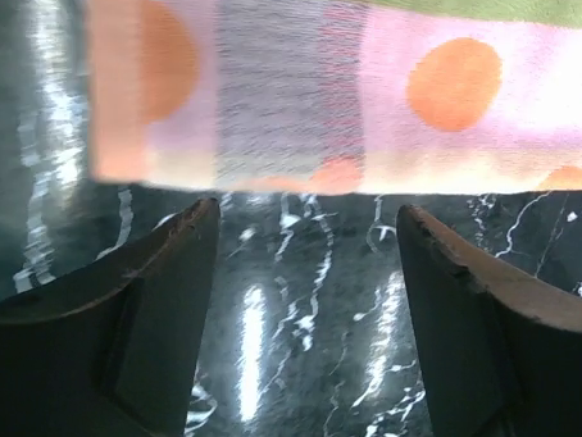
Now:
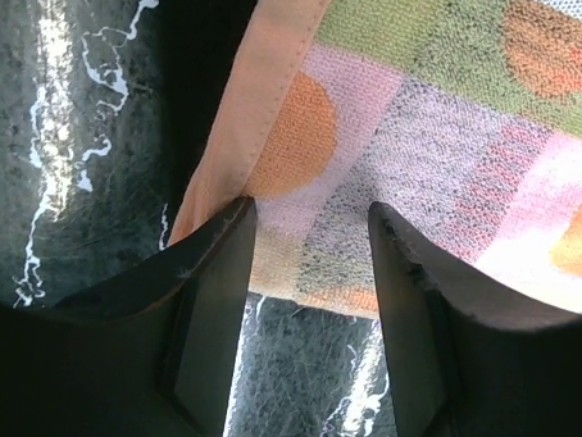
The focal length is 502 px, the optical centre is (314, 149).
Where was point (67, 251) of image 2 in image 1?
[60, 221]
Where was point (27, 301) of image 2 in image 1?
[37, 259]
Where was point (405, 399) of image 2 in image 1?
on the gripper
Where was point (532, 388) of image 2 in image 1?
on the gripper
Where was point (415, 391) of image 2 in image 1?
on the gripper
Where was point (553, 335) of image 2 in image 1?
on the gripper
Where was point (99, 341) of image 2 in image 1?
on the gripper
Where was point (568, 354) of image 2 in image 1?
on the gripper
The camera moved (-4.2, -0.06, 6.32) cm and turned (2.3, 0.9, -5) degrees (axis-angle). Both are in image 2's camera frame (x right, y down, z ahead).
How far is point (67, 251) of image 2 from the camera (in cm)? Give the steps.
Same point in image 1: (60, 221)
Lens distortion: small
Corrected for the turn = (60, 221) rotated by (-2.3, -0.9, 5) degrees = (42, 219)
Disparity in y = 219 − 251 = -32 px
Pixels from centre = 219 − 149 = 70 px
Depth = (focal length × move down − pixels from centre × move ahead) ÷ disparity = (502 × (-0.06) − 70 × 6.32) ÷ (-32) = (-30.12 − 442.4) ÷ (-32) = -472.52 ÷ (-32) = 14.8 cm
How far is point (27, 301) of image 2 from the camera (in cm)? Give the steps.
Same point in image 1: (37, 259)
Lens distortion: small
Corrected for the turn = (37, 259) rotated by (-2.3, -0.9, 5) degrees = (15, 256)
Disparity in y = 256 − 301 = -45 px
Pixels from centre = 256 − 149 = 107 px
Depth = (focal length × move down − pixels from centre × move ahead) ÷ disparity = (502 × (-0.06) − 107 × 6.32) ÷ (-45) = (-30.12 − 676.24) ÷ (-45) = -706.36 ÷ (-45) = 15.7 cm
